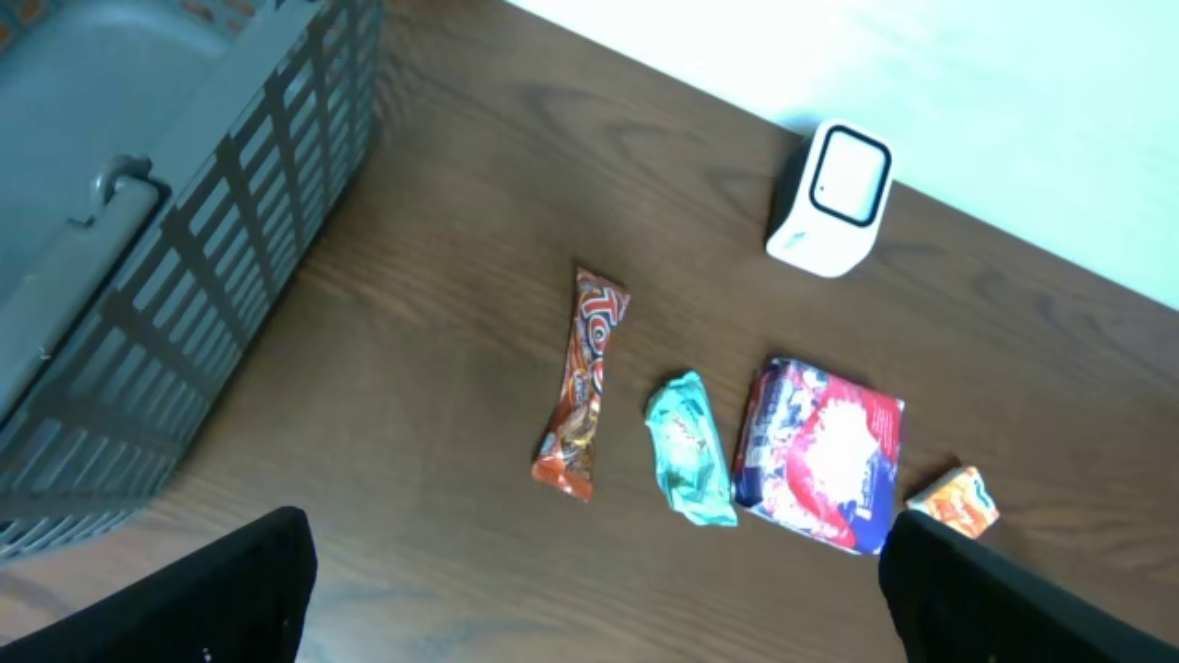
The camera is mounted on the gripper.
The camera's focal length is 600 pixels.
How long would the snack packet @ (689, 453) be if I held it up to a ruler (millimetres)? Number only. 112
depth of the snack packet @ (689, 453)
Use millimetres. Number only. 464
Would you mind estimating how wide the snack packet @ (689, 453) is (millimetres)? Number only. 52
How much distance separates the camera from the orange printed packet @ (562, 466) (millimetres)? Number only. 444
